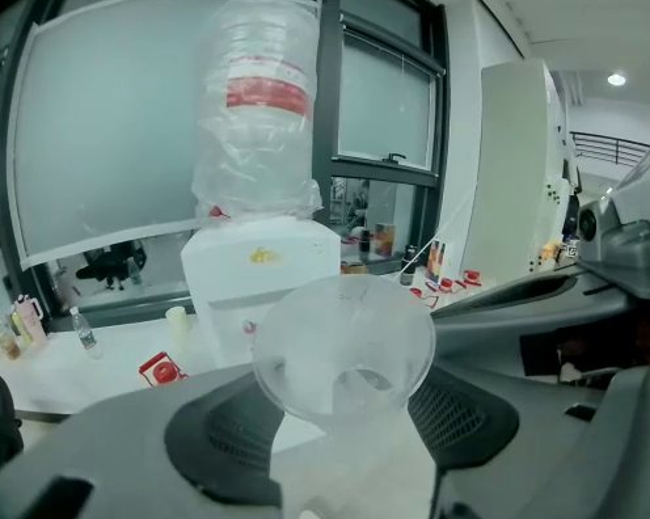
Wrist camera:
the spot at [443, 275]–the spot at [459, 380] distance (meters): 1.28
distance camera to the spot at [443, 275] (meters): 1.12
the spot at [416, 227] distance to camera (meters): 1.44
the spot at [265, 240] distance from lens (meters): 0.34
